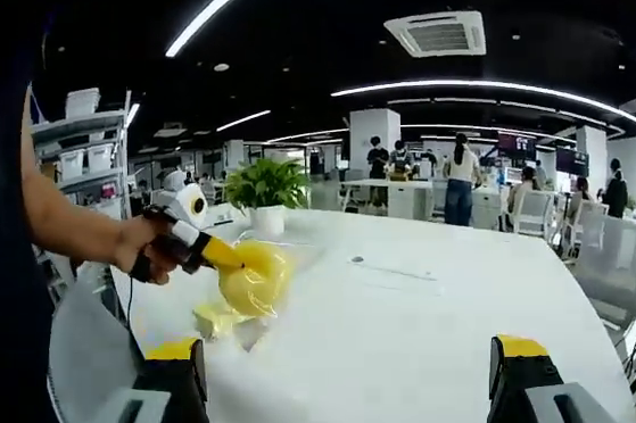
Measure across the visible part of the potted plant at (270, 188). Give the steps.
Real size ≈ 26.4 cm
Edges: (249, 209), (297, 163)
Size in the image = √((297 - 249)² + (209 - 163)²) = 66 px
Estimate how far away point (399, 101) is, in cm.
451.0
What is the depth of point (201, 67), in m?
2.329
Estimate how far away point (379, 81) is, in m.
3.395
